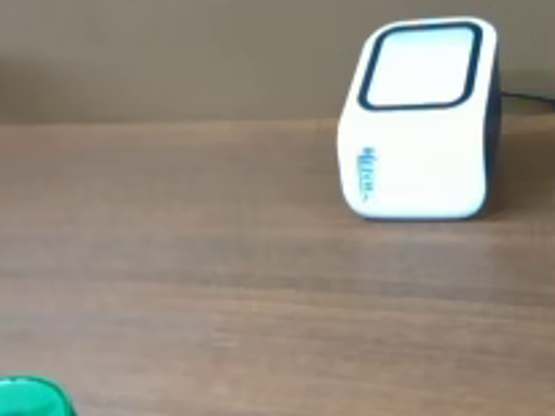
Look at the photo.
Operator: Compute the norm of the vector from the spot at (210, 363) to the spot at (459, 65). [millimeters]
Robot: It comes to 231 mm.
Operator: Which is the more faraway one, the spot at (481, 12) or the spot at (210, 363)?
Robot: The spot at (481, 12), I'd say.
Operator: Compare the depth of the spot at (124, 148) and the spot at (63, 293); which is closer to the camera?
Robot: Closer: the spot at (63, 293)
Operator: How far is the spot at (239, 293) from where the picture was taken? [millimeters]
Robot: I'd estimate 495 mm.
